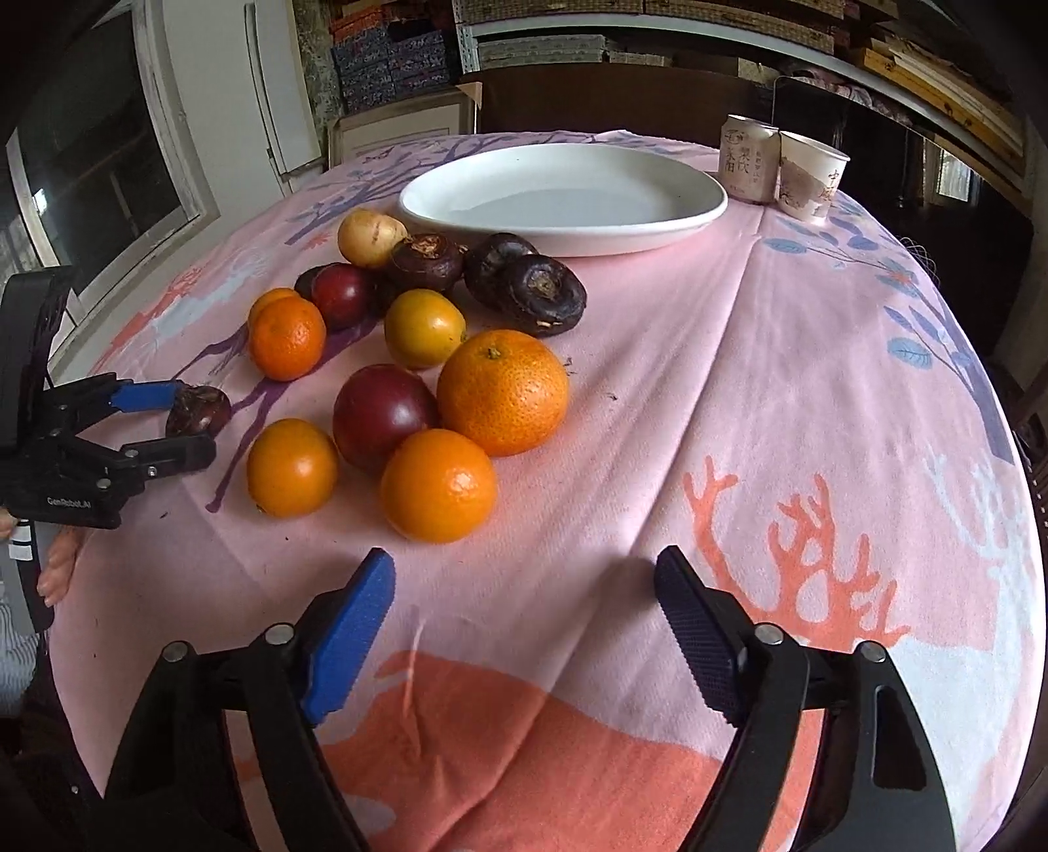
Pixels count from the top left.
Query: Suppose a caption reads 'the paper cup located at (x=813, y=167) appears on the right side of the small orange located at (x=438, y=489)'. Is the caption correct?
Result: Yes
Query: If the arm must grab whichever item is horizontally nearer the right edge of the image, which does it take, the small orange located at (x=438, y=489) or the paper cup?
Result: The paper cup
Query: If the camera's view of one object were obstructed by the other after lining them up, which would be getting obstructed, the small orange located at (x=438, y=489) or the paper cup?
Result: The paper cup
